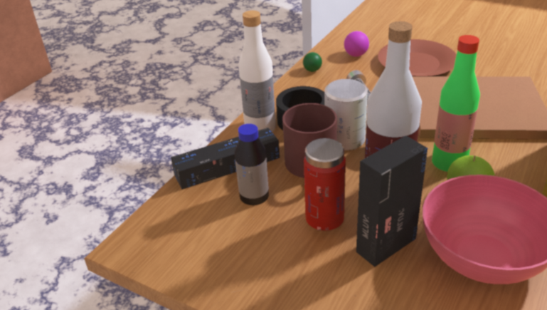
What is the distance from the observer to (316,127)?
1043 millimetres

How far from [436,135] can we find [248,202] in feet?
1.090

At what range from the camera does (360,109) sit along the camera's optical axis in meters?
1.012

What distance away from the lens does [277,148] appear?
1038 millimetres

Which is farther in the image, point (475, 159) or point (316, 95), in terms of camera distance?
point (316, 95)

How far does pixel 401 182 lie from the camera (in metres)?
0.775

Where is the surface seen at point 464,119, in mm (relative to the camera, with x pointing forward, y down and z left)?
(933, -56, -303)

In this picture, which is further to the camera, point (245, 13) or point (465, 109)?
point (245, 13)

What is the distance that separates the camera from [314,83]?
1255 millimetres

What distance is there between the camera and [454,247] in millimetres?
854

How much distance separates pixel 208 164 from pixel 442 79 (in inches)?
20.74

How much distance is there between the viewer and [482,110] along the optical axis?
110.3cm

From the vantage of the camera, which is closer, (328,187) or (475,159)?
(328,187)

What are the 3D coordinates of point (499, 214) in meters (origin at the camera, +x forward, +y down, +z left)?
(0.877, 0.088, -0.336)

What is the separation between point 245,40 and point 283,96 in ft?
0.510

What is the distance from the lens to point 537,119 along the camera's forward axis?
1.072 metres

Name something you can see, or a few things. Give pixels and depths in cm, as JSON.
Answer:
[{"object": "ball", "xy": [356, 43], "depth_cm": 130.2}, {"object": "bottle", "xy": [251, 166], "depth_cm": 90.8}, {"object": "bowl", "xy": [493, 228], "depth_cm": 87.6}]

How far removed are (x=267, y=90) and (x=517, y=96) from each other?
1.596ft
